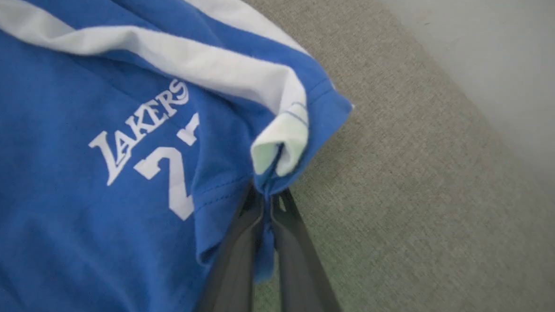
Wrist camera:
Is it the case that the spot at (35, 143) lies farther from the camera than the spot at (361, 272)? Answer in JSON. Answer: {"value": false}
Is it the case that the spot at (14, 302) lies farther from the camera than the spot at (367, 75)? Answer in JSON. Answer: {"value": false}
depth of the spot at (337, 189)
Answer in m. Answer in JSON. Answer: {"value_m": 0.139}
